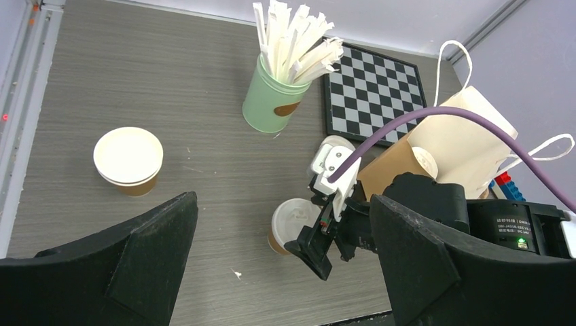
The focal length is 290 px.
> how far in front of the tool tip is the cup @ (272, 98), along the approach
Use centimetres. No need to be exact. Just the number.
36
> Is 20 cm more than the distance from the fingertips to the white lid @ (128, 153)? Reply YES or NO.
NO
> left shift needed to align gripper with the cup @ (272, 98)? Reply YES or NO.
YES
